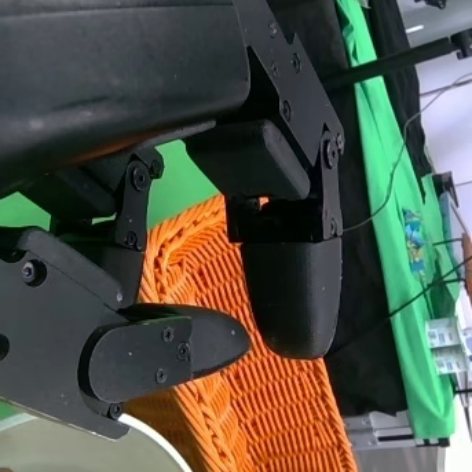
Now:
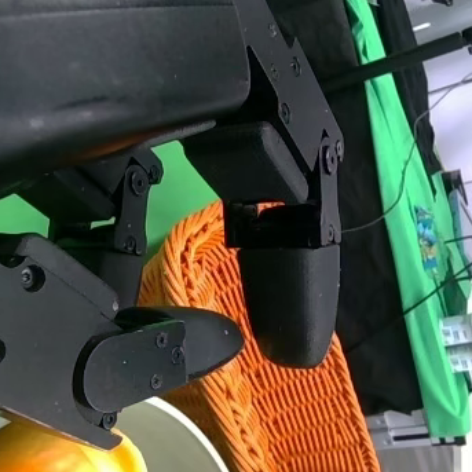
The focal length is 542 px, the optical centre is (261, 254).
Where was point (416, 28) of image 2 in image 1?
[409, 30]
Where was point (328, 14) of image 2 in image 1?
[318, 16]
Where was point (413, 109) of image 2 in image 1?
[404, 111]
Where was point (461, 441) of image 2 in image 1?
[445, 442]
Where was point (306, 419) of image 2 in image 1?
[284, 420]
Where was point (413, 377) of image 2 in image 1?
[398, 379]
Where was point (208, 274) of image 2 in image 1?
[189, 276]
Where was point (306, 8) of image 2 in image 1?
[296, 10]
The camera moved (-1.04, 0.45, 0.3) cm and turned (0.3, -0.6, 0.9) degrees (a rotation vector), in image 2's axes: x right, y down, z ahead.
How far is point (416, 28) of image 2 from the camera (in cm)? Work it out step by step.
In image 1: (409, 30)
Lens distortion: small
Corrected for the turn = (409, 30) rotated by (-0.3, 0.6, -0.9) degrees = (411, 30)
Parallax in x = 411 - 416 = -5 px, too small to triangulate
Depth by eye: about 146.1 cm
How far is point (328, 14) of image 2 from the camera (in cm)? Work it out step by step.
In image 1: (318, 16)
Lens distortion: small
Corrected for the turn = (318, 16) rotated by (-0.3, 0.6, -0.9) degrees = (320, 18)
Parallax in x = 320 - 328 = -8 px, too small to triangulate
Depth by eye: about 82.0 cm
